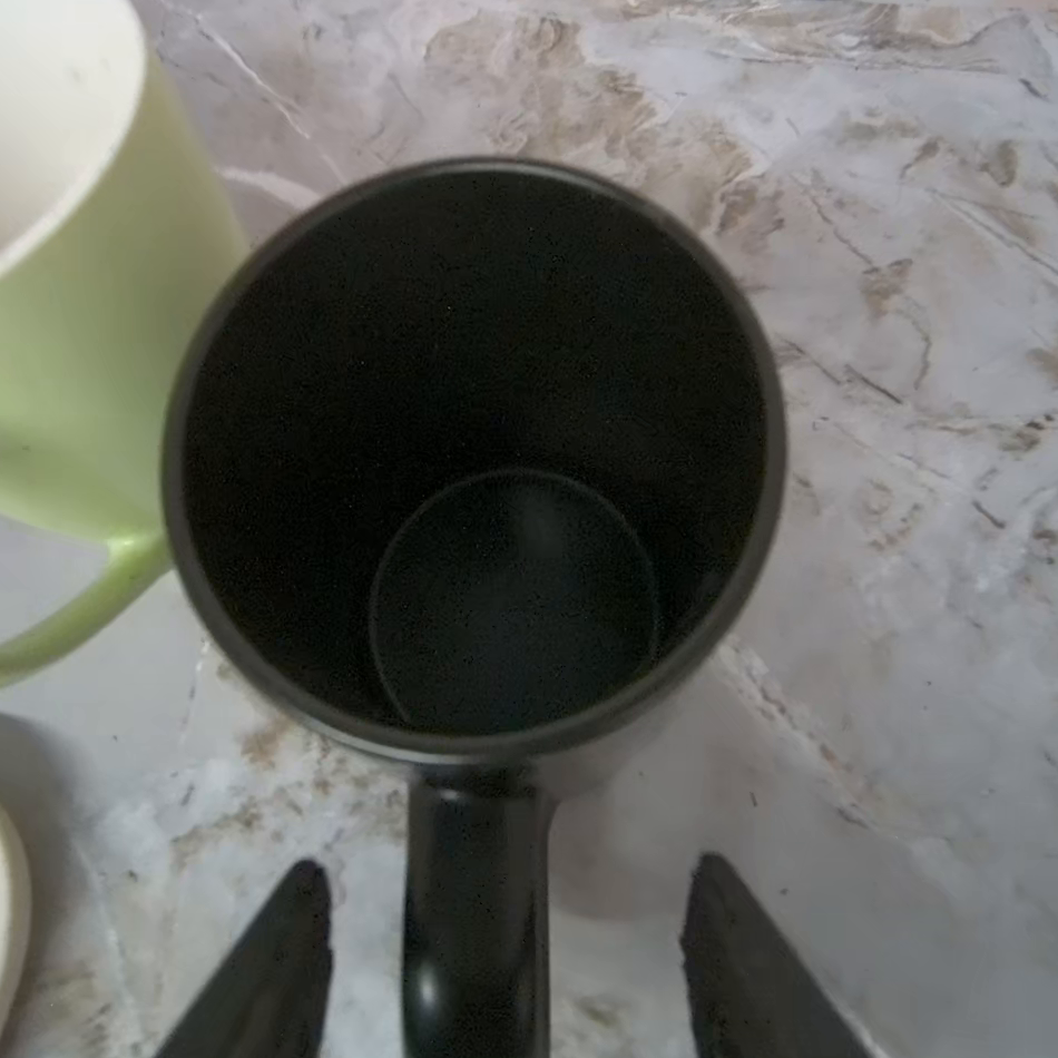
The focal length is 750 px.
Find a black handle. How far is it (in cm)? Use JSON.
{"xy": [474, 967], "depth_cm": 8.6}
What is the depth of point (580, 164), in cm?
24.2
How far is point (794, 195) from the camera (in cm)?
23.0
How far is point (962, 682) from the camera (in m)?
0.168
